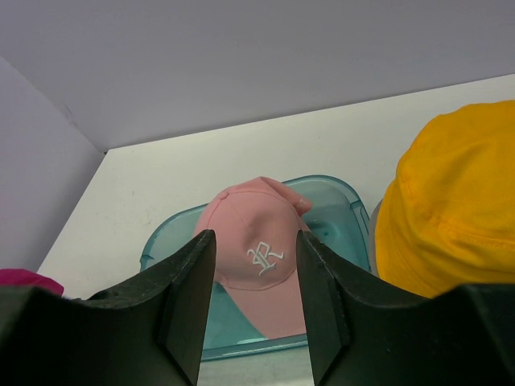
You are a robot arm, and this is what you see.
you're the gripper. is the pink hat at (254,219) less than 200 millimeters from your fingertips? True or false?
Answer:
false
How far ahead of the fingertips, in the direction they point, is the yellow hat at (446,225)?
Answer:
around 50 millimeters
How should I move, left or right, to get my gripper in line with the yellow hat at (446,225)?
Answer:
right
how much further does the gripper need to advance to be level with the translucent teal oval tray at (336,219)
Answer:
around 204 millimeters
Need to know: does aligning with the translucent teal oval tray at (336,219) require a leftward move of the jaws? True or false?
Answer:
false
